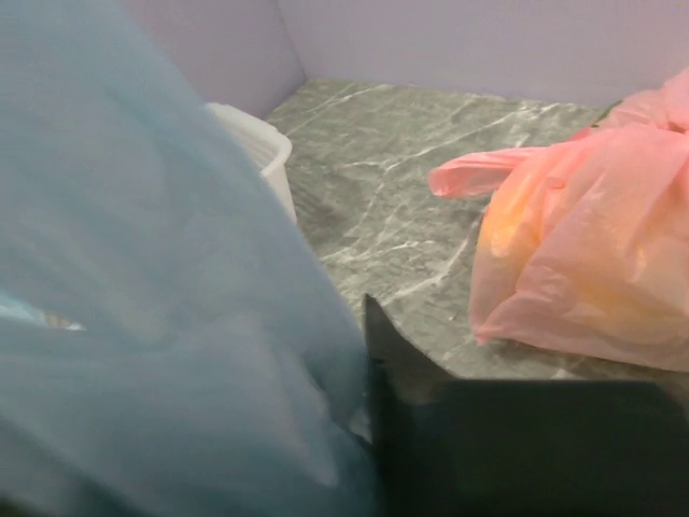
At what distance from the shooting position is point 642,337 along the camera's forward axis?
0.228m

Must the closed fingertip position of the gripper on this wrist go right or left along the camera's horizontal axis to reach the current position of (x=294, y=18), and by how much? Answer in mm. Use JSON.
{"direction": "left", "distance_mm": 91}

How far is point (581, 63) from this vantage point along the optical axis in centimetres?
42.5

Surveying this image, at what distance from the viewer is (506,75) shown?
0.497 m

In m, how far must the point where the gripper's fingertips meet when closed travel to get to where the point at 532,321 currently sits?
0.178

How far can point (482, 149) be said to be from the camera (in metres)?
0.469

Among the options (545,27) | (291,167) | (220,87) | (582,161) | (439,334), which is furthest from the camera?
(220,87)

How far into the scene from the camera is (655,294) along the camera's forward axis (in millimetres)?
207

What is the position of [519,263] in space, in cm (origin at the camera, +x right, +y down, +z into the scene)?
(10.7, 0.5, 27.2)

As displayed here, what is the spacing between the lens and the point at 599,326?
0.246m

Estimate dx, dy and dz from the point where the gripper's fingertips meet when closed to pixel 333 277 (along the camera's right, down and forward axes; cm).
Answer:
(-1.4, 0.3, 27.8)

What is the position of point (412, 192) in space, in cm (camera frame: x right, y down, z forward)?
(6.6, -7.0, 46.6)

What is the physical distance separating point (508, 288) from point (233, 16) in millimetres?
627

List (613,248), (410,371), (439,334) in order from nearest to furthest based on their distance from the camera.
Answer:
(410,371), (613,248), (439,334)

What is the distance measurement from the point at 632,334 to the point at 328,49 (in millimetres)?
625

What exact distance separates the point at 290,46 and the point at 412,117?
1.073 feet

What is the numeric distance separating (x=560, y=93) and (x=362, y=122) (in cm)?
25.6

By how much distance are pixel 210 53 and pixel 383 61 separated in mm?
274

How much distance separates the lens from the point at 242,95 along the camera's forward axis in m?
0.718

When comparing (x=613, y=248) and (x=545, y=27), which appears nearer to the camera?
(x=613, y=248)

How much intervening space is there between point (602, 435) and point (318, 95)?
73.7 centimetres

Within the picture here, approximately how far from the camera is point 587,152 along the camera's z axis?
0.258 meters

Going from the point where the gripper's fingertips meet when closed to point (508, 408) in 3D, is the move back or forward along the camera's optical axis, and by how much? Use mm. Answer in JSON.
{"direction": "back", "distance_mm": 117}

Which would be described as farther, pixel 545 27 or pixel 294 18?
pixel 294 18

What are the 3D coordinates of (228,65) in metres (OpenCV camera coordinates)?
(-0.202, -0.312, 0.686)

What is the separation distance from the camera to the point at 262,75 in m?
0.729

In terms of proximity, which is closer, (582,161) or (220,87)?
(582,161)
